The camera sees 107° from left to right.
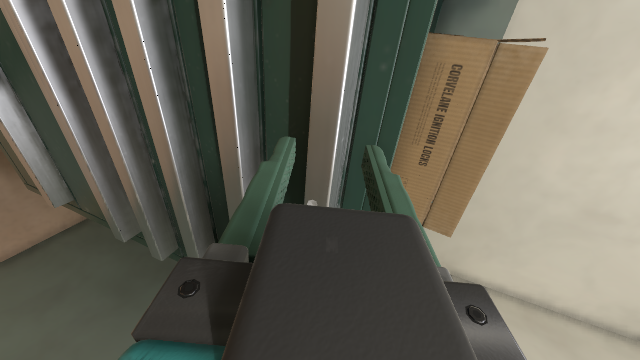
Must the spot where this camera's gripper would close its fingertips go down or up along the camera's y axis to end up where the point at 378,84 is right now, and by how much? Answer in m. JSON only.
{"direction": "up", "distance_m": 0.054}

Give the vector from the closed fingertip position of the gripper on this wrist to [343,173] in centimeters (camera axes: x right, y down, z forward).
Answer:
(1.6, 1.3, 6.6)

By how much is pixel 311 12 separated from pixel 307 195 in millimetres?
144

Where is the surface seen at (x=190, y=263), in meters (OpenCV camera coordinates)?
(-0.033, 0.021, 0.061)

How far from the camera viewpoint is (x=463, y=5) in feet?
1.592

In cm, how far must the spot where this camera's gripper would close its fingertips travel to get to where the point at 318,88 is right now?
4.5

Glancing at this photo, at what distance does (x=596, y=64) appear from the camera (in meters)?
0.455

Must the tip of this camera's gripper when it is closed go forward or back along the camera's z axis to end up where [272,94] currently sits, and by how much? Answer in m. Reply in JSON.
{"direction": "forward", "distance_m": 0.055}

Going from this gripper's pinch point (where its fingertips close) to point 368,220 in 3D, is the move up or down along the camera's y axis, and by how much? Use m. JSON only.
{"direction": "down", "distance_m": 0.027}

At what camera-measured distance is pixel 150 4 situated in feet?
0.683

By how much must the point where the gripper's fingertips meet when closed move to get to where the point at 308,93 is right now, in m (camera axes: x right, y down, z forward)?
(-0.016, -0.056, 0.042)

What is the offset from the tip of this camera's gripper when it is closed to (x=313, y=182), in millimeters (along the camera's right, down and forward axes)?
(-12, 22, 41)

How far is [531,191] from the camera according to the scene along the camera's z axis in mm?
596

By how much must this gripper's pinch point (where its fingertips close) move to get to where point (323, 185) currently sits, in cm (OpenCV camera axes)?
(-0.4, 2.4, 3.9)

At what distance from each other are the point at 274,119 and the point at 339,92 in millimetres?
91

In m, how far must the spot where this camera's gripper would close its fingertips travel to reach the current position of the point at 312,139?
0.028

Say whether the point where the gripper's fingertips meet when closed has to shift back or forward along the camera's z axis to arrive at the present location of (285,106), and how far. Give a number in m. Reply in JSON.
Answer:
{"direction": "forward", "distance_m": 0.056}

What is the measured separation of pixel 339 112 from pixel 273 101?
0.272 feet

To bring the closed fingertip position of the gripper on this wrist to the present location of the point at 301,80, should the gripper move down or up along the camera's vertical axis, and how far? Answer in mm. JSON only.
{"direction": "up", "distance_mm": 66}

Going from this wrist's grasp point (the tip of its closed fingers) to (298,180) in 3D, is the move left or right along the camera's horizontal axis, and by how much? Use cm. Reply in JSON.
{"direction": "left", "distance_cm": 3.0}
